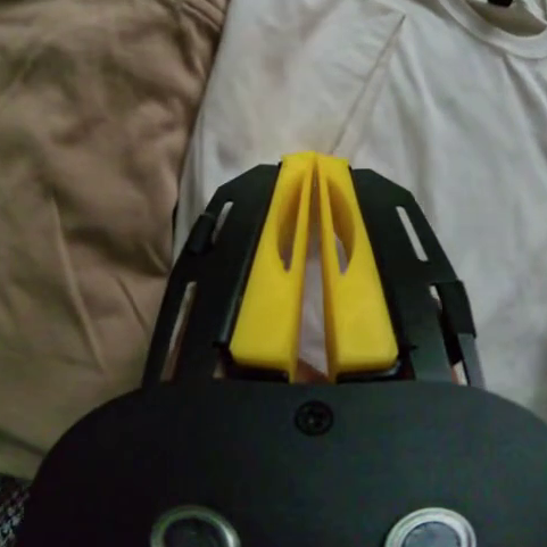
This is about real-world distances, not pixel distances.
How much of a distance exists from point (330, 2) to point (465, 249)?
20.8 cm

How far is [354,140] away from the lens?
186 millimetres

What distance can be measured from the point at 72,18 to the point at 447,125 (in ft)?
0.82

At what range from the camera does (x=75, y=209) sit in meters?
0.14

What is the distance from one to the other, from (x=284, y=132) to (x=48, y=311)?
16.4 centimetres

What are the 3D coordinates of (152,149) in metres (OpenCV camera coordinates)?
(-0.060, -0.057, 0.143)

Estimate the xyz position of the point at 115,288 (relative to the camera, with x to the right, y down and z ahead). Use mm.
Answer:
(-82, 11, 160)

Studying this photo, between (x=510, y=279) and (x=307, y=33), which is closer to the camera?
(x=307, y=33)

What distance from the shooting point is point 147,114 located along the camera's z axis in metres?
0.14

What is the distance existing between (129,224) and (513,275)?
271 millimetres

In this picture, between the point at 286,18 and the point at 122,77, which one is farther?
the point at 286,18

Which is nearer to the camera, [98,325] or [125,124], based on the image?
[125,124]

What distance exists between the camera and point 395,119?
0.19 meters

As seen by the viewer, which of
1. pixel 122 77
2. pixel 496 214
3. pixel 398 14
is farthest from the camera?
pixel 496 214

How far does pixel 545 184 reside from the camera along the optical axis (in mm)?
207

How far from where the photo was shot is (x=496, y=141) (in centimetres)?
19.7

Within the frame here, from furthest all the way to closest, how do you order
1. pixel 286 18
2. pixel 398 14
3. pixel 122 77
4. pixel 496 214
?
1. pixel 496 214
2. pixel 398 14
3. pixel 286 18
4. pixel 122 77

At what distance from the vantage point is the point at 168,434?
0.06 meters

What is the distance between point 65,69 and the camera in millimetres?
115

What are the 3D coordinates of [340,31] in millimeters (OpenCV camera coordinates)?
(43, -164, 172)

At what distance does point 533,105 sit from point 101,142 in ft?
1.09

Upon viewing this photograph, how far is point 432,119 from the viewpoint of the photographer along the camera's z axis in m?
0.19

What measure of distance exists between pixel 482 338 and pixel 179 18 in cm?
29.2
